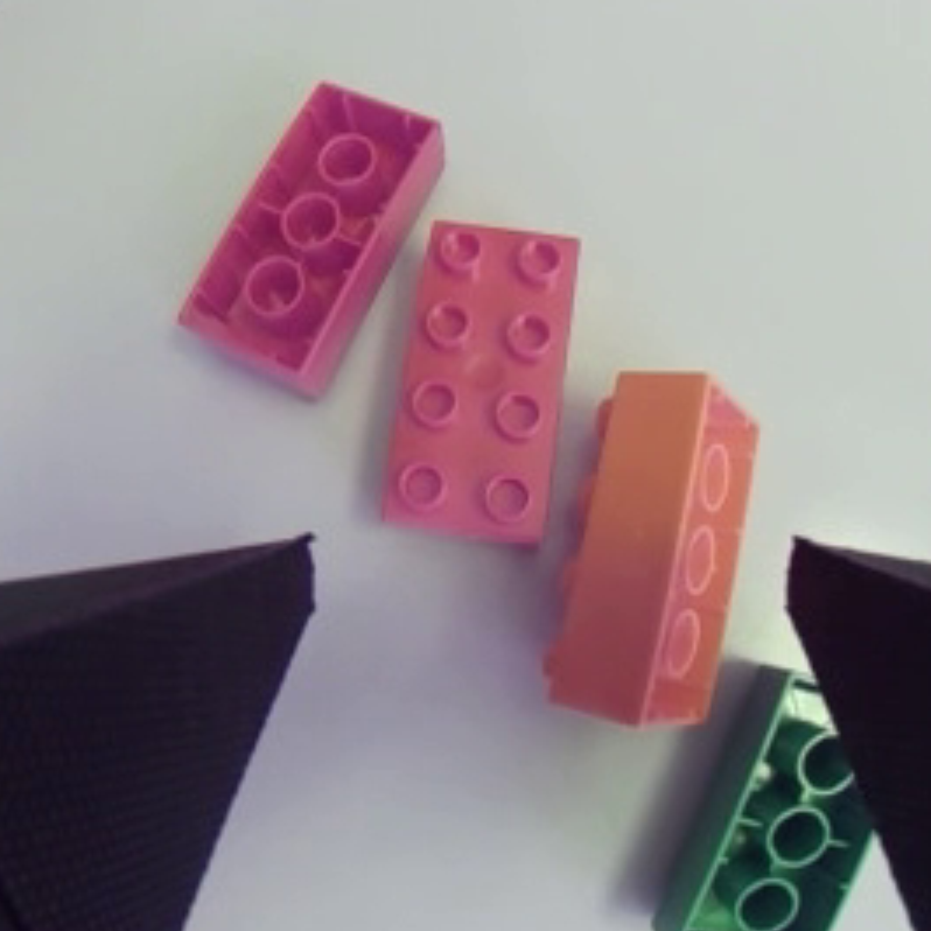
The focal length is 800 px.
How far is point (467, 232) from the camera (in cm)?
15.8
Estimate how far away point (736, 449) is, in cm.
13.9
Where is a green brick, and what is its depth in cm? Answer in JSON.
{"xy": [775, 852], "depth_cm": 13.0}
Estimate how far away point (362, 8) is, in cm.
20.0
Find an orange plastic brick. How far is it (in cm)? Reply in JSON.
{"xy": [649, 572], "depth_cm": 12.5}
